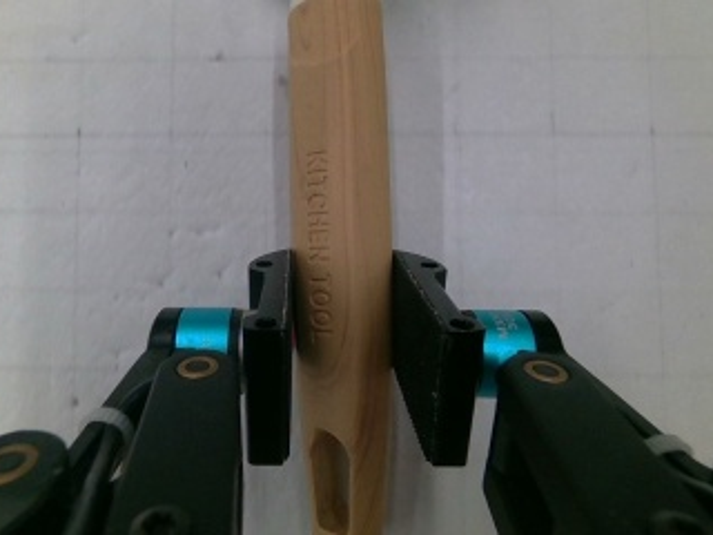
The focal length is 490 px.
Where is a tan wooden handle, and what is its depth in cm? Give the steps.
Location: (339, 192)
Opposite edges: (297, 268), (389, 266)
Span in pixels = sqrt((389 - 297)^2 + (268 - 266)^2) = 92 px
True span: about 1.7 cm
Depth = focal length * true span / span in pixels = 490 * 1.7 / 92 = 9.1 cm
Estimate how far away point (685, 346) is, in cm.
11.6
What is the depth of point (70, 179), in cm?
12.2
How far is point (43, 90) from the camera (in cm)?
12.3
